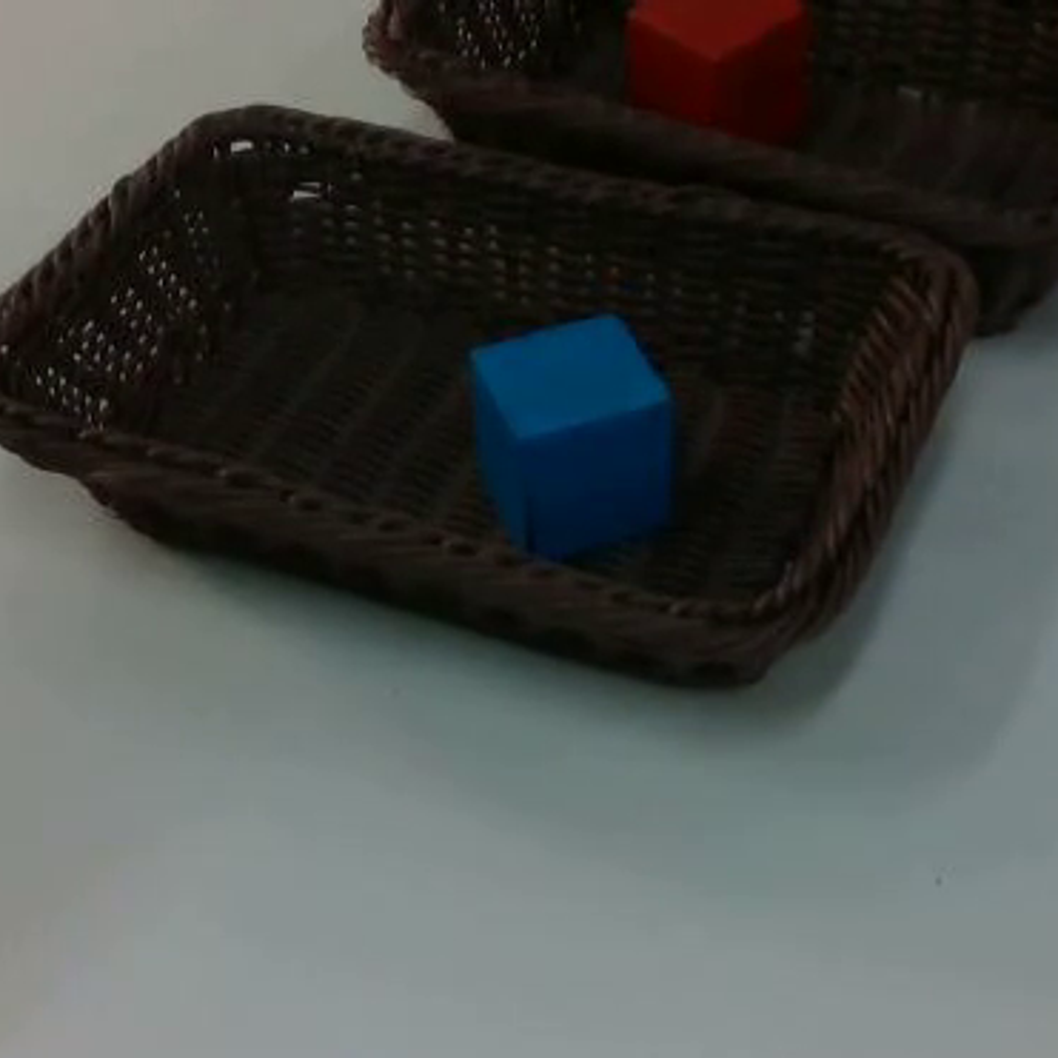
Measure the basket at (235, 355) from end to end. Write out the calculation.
Actual span ≈ 29.2 cm
Edges: (36, 269), (902, 485)
Span in pixels = √((902 − 36)² + (485 − 269)²) = 893 px
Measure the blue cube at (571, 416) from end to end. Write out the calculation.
Actual span ≈ 6.9 cm
Edges: (549, 328), (604, 547)
Span in pixels = √((604 − 549)² + (547 − 328)²) = 226 px
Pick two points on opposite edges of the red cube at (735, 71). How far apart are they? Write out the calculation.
Actual span ≈ 6.8 cm
Edges: (628, 71), (808, 71)
Span in pixels = 808 − 628 = 180 px
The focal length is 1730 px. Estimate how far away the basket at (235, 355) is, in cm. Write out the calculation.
Depth = focal length × actual span / span in pixels = 1730 × 29.2 / 893 = 56.6 cm
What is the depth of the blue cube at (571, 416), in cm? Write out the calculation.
Depth = focal length × actual span / span in pixels = 1730 × 6.9 / 226 = 52.8 cm
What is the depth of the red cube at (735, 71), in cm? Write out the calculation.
Depth = focal length × actual span / span in pixels = 1730 × 6.8 / 180 = 65.4 cm
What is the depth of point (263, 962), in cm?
46.9
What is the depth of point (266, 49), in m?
0.80
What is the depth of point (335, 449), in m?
0.59
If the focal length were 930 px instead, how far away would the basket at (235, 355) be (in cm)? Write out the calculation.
Depth = focal length × actual span / span in pixels = 930 × 29.2 / 893 = 30.4 cm
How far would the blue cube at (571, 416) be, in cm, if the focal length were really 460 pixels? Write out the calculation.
Depth = focal length × actual span / span in pixels = 460 × 6.9 / 226 = 14.0 cm
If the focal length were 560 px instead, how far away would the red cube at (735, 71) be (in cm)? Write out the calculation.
Depth = focal length × actual span / span in pixels = 560 × 6.8 / 180 = 21.2 cm
